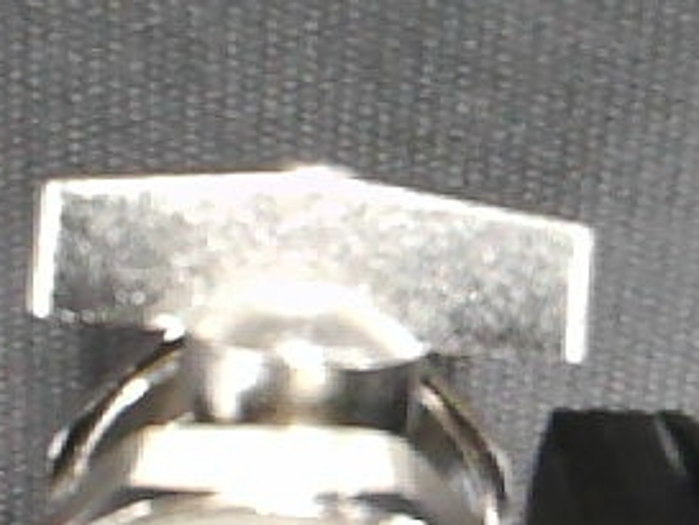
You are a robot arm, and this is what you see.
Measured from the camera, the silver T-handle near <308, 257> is 0.114 meters away.
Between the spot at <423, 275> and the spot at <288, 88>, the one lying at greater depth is the spot at <288, 88>.
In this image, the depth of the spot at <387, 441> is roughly 0.099 meters.
